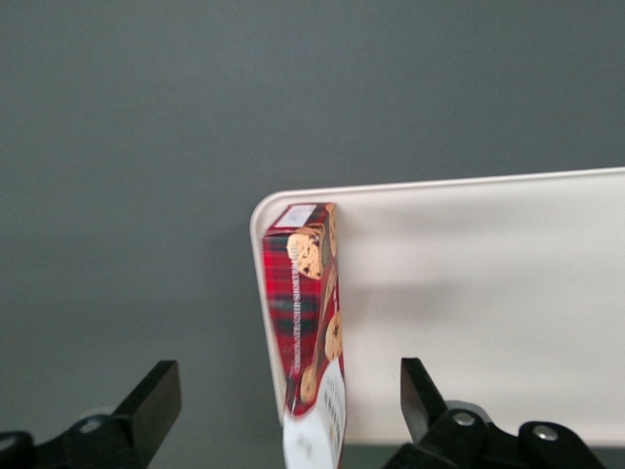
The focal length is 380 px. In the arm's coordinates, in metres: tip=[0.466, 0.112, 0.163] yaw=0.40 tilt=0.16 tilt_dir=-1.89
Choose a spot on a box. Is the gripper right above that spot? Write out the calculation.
Box: at (304, 313)
Spot straight below the gripper: (287, 360)
Error right in the image: about 0.008 m
Error up in the image: about 0.025 m
Image right, in the arm's axes = (cos(yaw), sin(yaw)) = (cos(0.40), sin(0.40)) = (0.921, 0.389)
Image up, in the arm's axes = (-sin(yaw), cos(yaw)) = (-0.389, 0.921)
Move = error right * image right + error up * image up = 0.008 * (0.921, 0.389) + 0.025 * (-0.389, 0.921) = (-0.002, 0.026) m
Target = tip + move = (0.466, 0.112) + (-0.002, 0.026) = (0.464, 0.138) m
Distance to move = sqrt((-0.002)^2 + 0.026^2) = 0.026 m
Lined up (within 0.02 m)? 0.026 >= 0.02, so no
